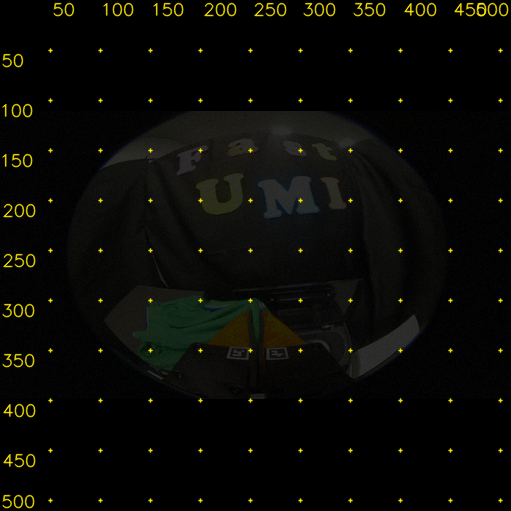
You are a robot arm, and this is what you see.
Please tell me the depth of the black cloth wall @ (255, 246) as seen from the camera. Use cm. Around 86.5 cm
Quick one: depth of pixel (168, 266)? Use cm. Around 85.2 cm
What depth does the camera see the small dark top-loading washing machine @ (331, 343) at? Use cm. Around 31.6 cm
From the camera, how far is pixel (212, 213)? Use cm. Around 80.2 cm
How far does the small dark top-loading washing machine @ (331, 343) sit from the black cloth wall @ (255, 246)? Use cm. Around 75.5 cm
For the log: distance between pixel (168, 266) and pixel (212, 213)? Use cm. Around 57.3 cm
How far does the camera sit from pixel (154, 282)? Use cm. Around 78.2 cm
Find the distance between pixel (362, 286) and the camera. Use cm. Around 76.8 cm
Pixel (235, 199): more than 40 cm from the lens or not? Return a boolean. True
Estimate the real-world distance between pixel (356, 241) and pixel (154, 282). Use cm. Around 159.1 cm
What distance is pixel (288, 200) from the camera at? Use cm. Around 74.0 cm
